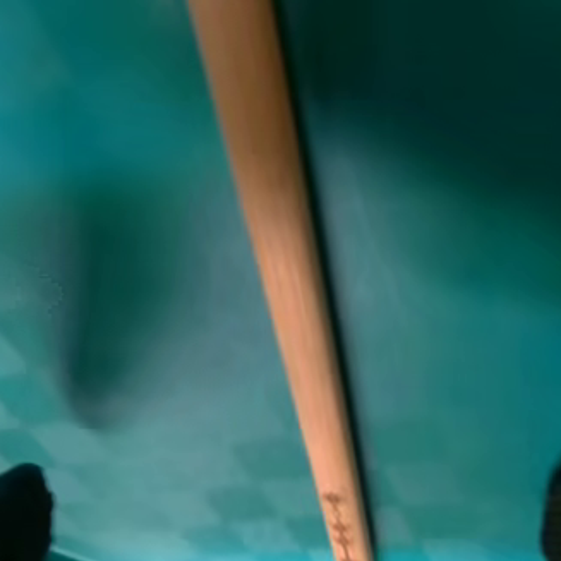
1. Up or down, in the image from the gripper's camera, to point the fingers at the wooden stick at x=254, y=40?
Up.
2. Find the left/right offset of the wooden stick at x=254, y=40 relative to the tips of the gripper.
Left by 0.004 metres.
